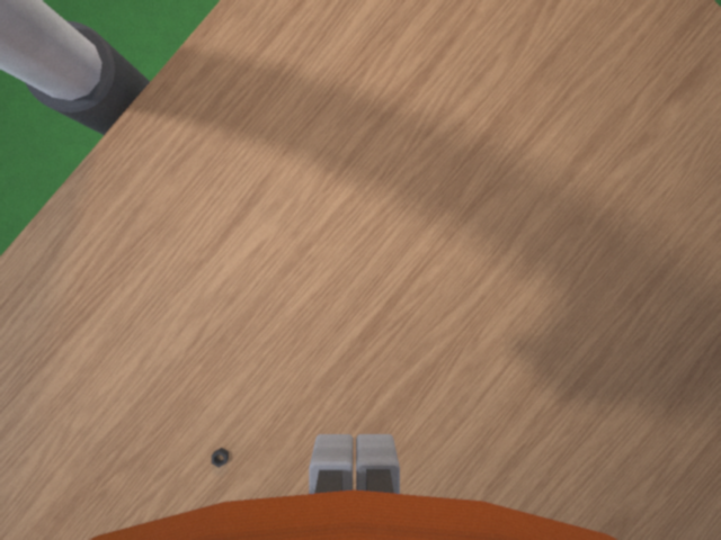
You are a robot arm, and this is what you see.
Measured against the claw, the nut lies left.
Seen from the gripper's frame, the fingertips reach the point at (x=417, y=487) by moving 7 centimeters right, 20 centimeters down and 31 centimeters forward.
To center the point at (x=401, y=111) on the tool axis, the gripper moves 5 centimeters right and 22 centimeters up.
The side-to-side move that centers the gripper on the point at (x=404, y=221) is 6 centimeters right.
The approach depth from the fingertips to the nut is about 29 centimeters.
